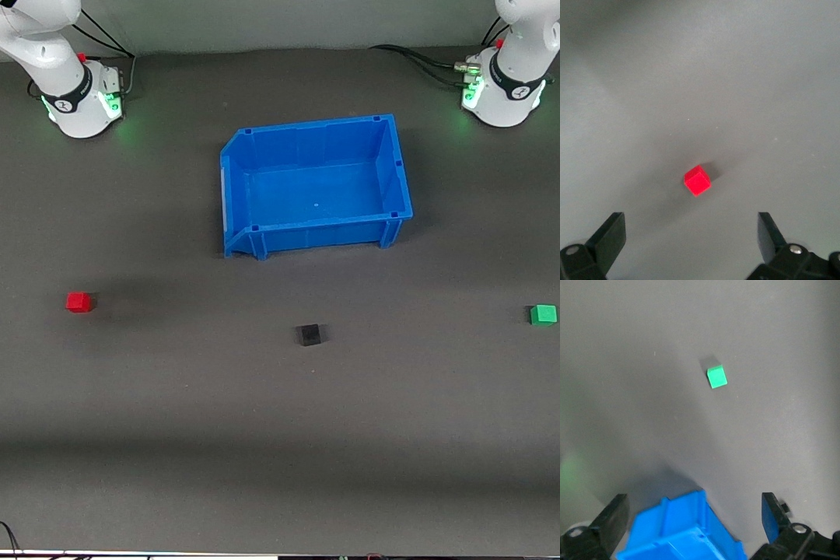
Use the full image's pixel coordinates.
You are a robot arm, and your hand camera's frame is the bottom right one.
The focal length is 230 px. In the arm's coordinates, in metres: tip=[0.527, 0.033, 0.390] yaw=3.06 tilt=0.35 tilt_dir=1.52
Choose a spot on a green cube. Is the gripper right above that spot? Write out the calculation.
Green cube: pixel (716, 377)
Where the gripper would land: (703, 376)
Gap right in the image: about 0.030 m
Gap up in the image: about 0.003 m
Image right, in the arm's axes = (cos(yaw), sin(yaw)) = (cos(3.06), sin(3.06)) = (-0.997, 0.082)
Image up, in the arm's axes = (-sin(yaw), cos(yaw)) = (-0.082, -0.997)
Move = gap right * image right + gap up * image up = 0.030 * (-0.997, 0.082) + 0.003 * (-0.082, -0.997) = (-0.030, -0.001) m
Goal = tip + move = (0.527, 0.033) + (-0.030, -0.001) = (0.497, 0.032) m
Distance to move = sqrt((-0.030)^2 + (-0.001)^2) = 0.030 m
Lined up (within 0.02 m)? 0.030 >= 0.02, so no
